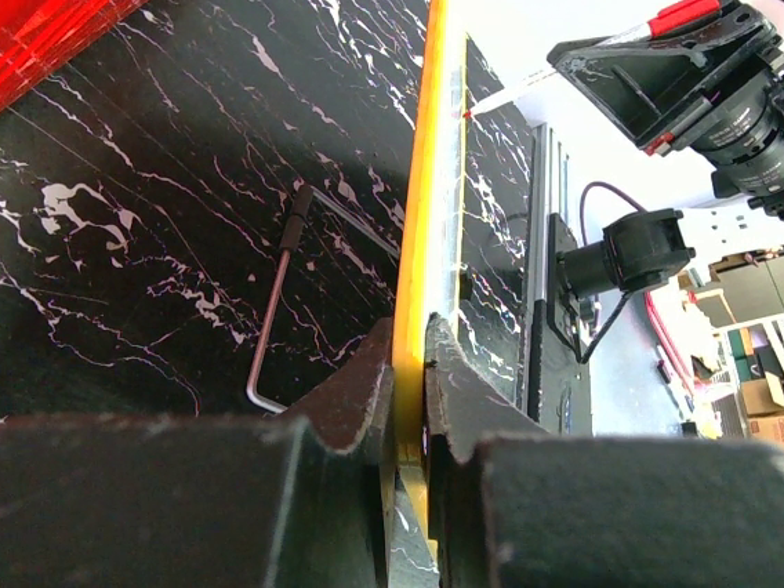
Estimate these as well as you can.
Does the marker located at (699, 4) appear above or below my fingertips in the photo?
above
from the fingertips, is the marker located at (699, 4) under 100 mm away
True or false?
false
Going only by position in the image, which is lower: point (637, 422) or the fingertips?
point (637, 422)
